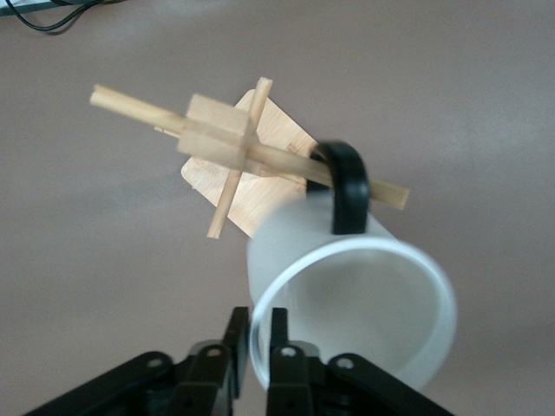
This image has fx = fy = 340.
**How far away from the viewer does the point at (114, 257) sit (cm)?**
~48.6 centimetres

**How far do you reckon the point at (171, 189) is from the point at (508, 306) (cm)?**
~52.4 centimetres

**Tell me the distance between the point at (30, 347) and the point at (404, 127). Use cm.**
~63.4 centimetres

**Estimate, in the real 3D scene, the distance from the point at (114, 257) to the point at (20, 141). Use cm.**
~21.0 centimetres

**Give me the depth of the point at (30, 347). Use cm.**
~49.4 centimetres

